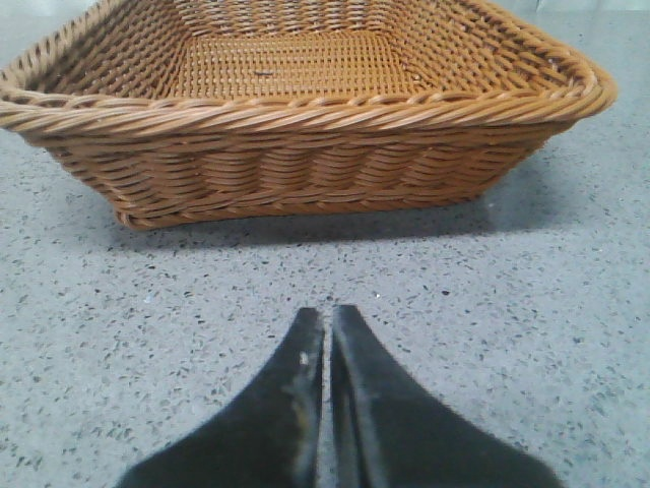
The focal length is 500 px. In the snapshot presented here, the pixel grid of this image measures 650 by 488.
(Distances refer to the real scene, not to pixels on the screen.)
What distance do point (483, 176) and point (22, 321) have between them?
18.9 cm

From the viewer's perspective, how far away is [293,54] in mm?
399

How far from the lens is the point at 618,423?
147mm

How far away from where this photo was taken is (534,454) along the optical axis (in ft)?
0.457

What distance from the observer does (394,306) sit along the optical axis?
0.186 meters

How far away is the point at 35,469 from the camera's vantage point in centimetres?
13.5

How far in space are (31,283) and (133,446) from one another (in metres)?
0.090

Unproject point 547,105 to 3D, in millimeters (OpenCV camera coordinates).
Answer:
(78, -42, 178)

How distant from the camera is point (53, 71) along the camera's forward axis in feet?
0.712

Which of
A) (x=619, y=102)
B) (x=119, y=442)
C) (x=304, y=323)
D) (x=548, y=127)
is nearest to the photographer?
(x=304, y=323)

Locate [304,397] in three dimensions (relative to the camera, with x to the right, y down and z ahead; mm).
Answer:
(-3, 25, 73)

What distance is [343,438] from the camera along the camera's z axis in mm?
85

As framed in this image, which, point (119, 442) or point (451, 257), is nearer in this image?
point (119, 442)

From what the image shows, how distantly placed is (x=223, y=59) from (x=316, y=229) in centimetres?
22.1

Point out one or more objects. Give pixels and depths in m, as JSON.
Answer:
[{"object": "brown basket", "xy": [305, 112], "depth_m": 0.171}]

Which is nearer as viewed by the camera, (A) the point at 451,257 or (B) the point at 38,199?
(A) the point at 451,257

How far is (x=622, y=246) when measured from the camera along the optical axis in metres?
0.217

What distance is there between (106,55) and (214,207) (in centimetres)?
11.8
